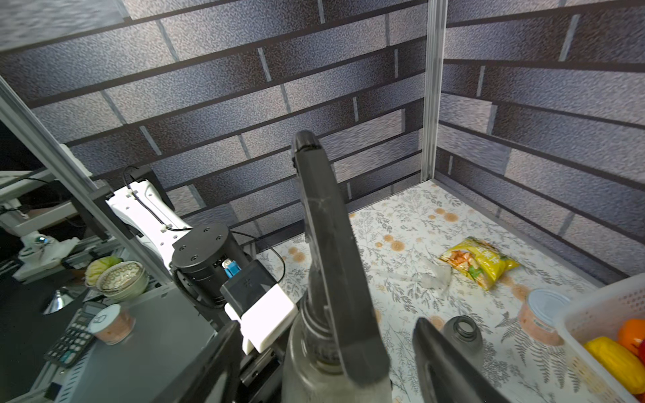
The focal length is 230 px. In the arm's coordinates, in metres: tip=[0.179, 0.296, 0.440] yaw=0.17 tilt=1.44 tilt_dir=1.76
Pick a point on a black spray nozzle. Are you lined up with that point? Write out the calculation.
Black spray nozzle: pixel (325, 226)
Going straight down, the gripper lands at: (327, 332)
Offset right in the picture ≈ 0.007 m
Offset up in the picture ≈ 0.010 m
Picture right, in the arm's axes = (cos(yaw), sin(yaw)) = (cos(0.17), sin(0.17)) = (0.986, 0.169)
Picture up, in the arm's axes = (-sin(yaw), cos(yaw)) = (-0.169, 0.986)
Move = offset right × picture right + offset up × picture up = 0.007 × (0.986, 0.169) + 0.010 × (-0.169, 0.986) = (0.005, 0.011) m
New position = tip + move = (0.179, 0.296) + (0.005, 0.011) = (0.184, 0.307) m
Length of the move = √(0.005² + 0.011²) = 0.012 m
Lined up (within 0.02 m)? 0.012 < 0.02, so yes
